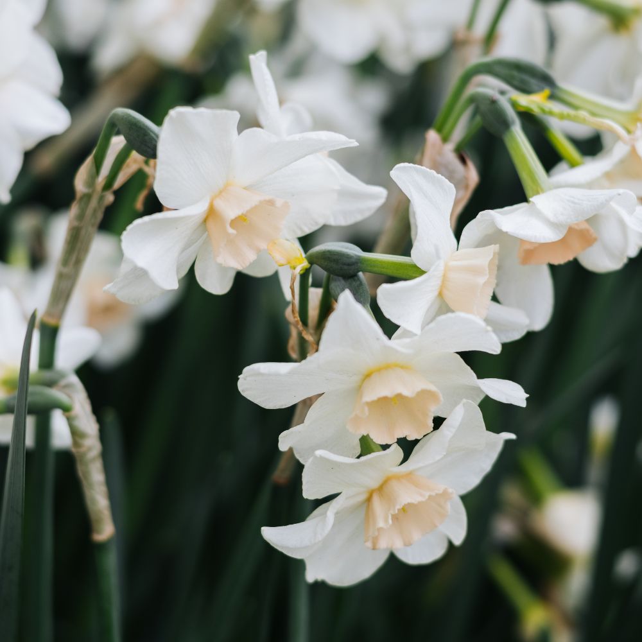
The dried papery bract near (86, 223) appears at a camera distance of twenty-five centimetres.
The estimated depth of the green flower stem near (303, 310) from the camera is twenty-four centimetres.
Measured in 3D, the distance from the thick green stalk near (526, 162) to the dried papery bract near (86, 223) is ten centimetres.
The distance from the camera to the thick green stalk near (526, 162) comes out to twenty-five centimetres.
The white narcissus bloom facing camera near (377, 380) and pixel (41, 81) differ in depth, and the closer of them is the white narcissus bloom facing camera near (377, 380).
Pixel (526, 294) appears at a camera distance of twenty-six centimetres.
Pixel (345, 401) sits twenty-three centimetres from the camera.
